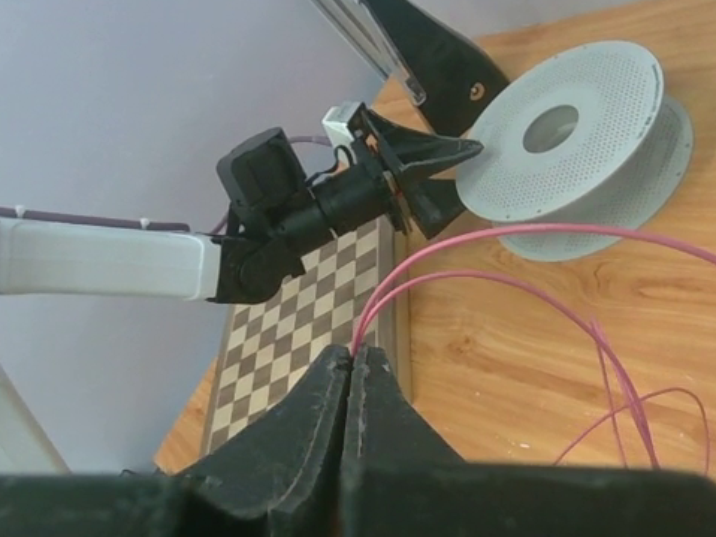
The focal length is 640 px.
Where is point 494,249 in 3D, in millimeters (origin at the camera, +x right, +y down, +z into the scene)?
(134, -19, 630)

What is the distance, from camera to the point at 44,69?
77.0 cm

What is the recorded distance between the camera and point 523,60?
776mm

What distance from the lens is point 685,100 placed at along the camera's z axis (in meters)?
0.564

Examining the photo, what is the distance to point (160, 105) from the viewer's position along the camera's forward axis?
0.851 m

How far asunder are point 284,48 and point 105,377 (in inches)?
20.68

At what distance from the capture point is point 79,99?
2.609 feet

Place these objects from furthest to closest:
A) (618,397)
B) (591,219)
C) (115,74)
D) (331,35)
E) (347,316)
(331,35) → (115,74) → (347,316) → (591,219) → (618,397)

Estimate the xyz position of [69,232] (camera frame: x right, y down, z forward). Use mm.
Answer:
(-217, -27, 487)

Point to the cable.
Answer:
[582,226]

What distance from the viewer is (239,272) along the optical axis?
0.561 m

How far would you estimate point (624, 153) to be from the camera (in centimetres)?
48.8

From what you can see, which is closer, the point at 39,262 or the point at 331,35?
the point at 39,262

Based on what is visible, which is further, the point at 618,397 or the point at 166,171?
the point at 166,171

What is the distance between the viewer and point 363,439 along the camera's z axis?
0.088m

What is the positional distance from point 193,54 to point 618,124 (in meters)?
0.585

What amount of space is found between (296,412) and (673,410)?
1.297 ft

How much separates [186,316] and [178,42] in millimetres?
367
